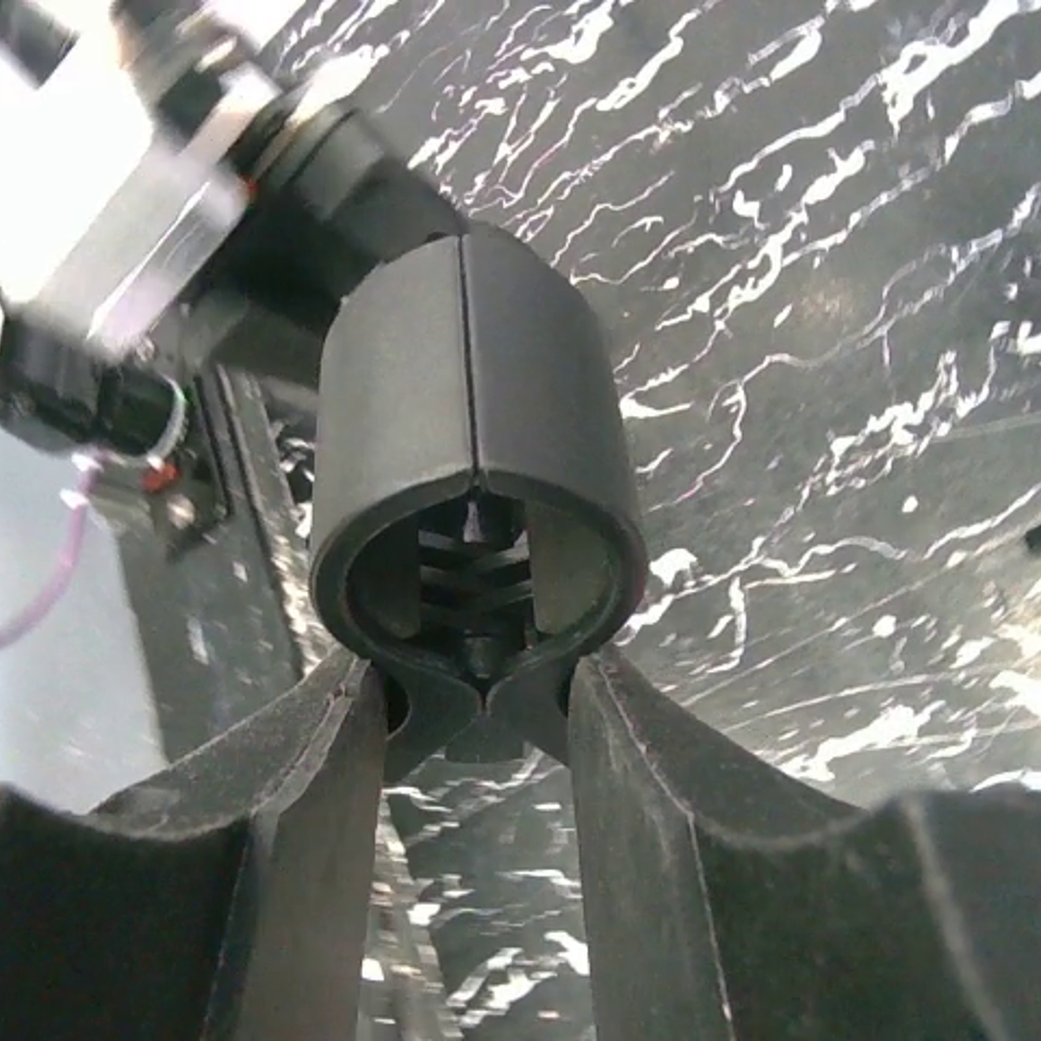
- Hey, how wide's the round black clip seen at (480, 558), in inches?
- 1.6 in or so.
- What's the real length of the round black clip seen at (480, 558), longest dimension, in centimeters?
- My estimate is 7.0 cm.
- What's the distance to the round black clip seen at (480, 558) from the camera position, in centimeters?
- Maybe 12.9 cm.
